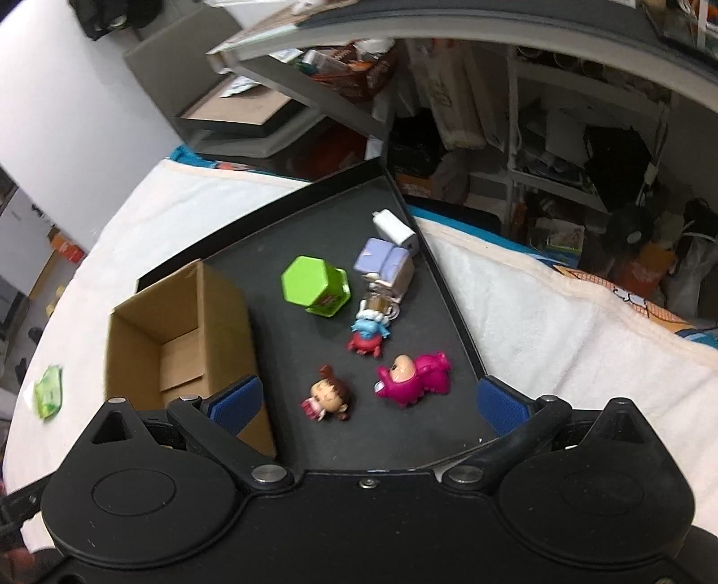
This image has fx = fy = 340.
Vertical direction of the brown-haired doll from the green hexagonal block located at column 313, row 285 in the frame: down
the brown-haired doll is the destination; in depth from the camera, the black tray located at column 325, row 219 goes closer
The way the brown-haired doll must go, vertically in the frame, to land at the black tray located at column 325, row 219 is up.
